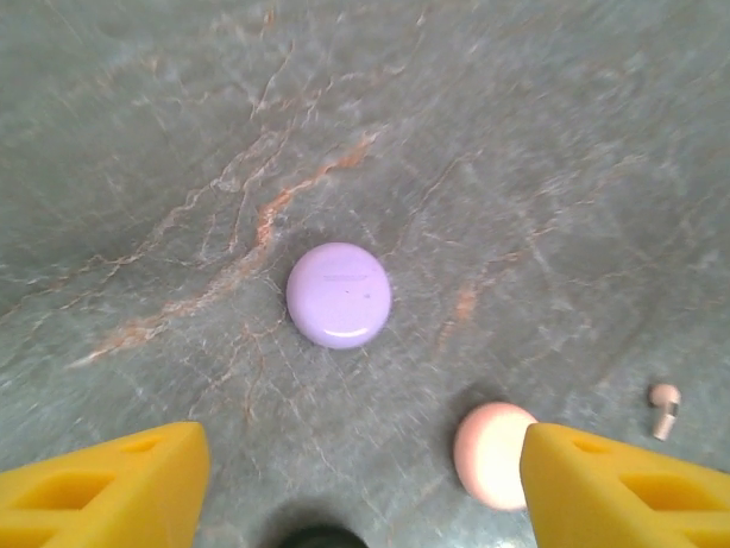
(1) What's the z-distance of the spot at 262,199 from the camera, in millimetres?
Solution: Maybe 228 mm.
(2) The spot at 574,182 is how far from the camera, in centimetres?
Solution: The camera is 30.3 cm from the spot at 574,182.
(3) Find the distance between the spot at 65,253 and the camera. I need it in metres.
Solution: Somewhere near 0.193 m.
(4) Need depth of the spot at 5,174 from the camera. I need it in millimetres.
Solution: Roughly 191 mm from the viewpoint.
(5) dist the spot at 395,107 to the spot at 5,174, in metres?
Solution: approx 0.191 m
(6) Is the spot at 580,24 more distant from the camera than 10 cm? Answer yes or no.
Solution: Yes
